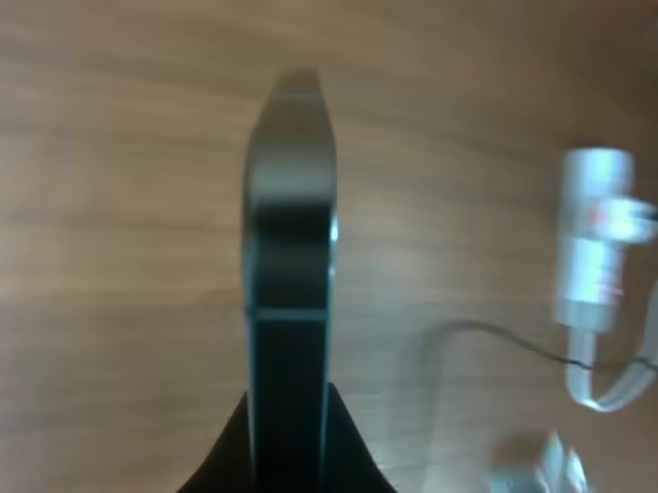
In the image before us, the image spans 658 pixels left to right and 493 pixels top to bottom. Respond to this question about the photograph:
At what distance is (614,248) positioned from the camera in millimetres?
534

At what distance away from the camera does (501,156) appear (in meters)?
0.470

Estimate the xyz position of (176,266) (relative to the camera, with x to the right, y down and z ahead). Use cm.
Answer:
(-10.8, 1.4, 30.7)

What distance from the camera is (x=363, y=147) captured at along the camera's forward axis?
38.3 cm

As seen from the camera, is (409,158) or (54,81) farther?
(409,158)

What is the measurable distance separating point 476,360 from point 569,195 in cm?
22.6

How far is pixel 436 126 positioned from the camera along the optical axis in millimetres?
424

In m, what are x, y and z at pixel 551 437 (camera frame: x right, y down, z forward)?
(0.258, 0.223, 0.533)

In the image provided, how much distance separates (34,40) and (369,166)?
0.258 metres

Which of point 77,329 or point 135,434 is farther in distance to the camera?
point 135,434

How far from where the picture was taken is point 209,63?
31.3cm

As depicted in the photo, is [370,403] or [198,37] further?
[370,403]

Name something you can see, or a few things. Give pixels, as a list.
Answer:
- phone [291, 233]

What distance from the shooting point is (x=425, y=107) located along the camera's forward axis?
416 mm

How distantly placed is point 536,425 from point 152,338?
441 millimetres

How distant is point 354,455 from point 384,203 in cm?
34.2

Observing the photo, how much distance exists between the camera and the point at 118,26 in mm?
281

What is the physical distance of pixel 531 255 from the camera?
1.643ft
